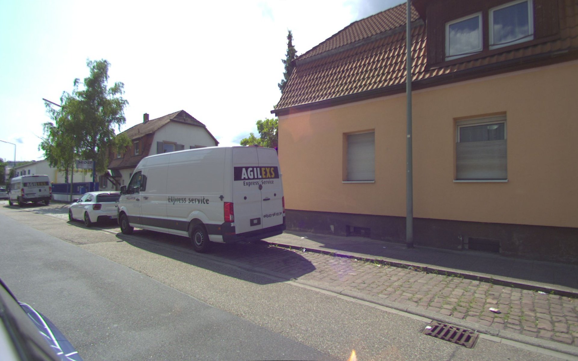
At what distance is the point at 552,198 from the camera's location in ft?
19.3

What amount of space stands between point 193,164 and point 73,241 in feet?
15.8

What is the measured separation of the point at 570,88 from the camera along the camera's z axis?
572 centimetres

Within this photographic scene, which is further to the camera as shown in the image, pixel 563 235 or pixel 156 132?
pixel 156 132

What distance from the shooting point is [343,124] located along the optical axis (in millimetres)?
8960

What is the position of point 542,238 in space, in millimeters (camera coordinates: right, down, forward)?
(5149, 1138, 6002)

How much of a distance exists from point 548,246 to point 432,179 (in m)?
2.47

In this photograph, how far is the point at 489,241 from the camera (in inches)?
268

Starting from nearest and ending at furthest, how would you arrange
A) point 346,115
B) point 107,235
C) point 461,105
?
point 461,105
point 346,115
point 107,235

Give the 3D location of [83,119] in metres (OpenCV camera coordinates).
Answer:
(-18.94, -5.46, 28.28)

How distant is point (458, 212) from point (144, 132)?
3197cm

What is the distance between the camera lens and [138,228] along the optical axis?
31.0 feet

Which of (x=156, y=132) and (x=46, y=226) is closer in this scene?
(x=46, y=226)

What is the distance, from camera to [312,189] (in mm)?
9630

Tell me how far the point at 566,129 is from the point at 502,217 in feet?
6.52

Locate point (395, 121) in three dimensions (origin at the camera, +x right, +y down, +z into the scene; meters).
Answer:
(2.92, -1.48, 7.94)

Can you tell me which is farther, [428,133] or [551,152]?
[428,133]

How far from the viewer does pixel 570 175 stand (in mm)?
5696

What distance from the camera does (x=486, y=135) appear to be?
7100 mm

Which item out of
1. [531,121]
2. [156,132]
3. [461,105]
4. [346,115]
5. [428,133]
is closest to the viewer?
[531,121]

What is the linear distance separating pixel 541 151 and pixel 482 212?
160 centimetres

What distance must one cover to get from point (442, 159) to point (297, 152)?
14.5ft

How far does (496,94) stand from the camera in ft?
21.3
